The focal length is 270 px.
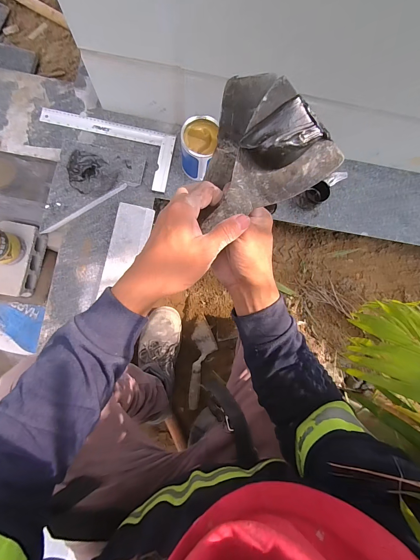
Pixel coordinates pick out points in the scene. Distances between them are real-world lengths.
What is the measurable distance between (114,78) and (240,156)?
594 mm

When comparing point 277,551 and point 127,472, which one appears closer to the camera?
point 277,551

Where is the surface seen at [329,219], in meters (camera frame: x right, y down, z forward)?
(0.333, -0.168, 0.758)

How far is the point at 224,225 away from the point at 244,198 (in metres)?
0.035

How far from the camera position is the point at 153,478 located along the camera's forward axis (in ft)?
1.329

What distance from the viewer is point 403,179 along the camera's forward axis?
0.795 meters

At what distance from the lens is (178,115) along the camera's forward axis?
0.707 metres

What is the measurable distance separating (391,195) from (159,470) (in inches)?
35.00

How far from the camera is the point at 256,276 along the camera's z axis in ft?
1.004

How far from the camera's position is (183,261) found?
24.6 centimetres

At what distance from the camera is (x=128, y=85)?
66.3 centimetres

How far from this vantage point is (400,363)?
0.269 metres

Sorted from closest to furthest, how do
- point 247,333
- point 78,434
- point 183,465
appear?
point 78,434, point 247,333, point 183,465

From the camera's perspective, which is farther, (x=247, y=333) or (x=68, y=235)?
(x=68, y=235)

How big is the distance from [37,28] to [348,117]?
1.027 m

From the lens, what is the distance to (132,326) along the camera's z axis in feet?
0.820

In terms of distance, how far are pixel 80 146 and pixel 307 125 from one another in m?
0.663

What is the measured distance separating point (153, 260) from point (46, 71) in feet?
3.334

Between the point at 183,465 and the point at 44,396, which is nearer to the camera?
the point at 44,396

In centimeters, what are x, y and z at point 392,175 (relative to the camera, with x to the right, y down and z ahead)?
(53.6, -30.7, 79.8)

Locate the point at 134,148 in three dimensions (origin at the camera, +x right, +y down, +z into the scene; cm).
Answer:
(-20.6, -35.7, 73.8)

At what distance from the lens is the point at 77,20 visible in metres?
0.559

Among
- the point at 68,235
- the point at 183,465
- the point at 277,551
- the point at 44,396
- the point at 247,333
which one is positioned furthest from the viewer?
the point at 68,235
